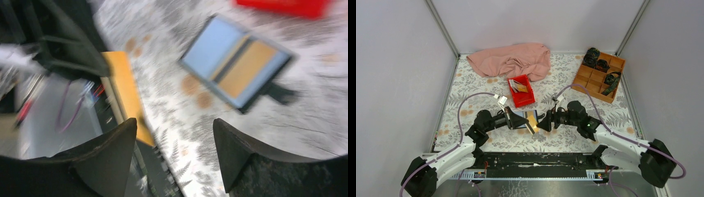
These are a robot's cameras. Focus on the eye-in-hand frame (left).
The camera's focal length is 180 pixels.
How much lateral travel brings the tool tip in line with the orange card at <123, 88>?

left: 4.4 centimetres

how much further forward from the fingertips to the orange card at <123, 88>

2.2 centimetres

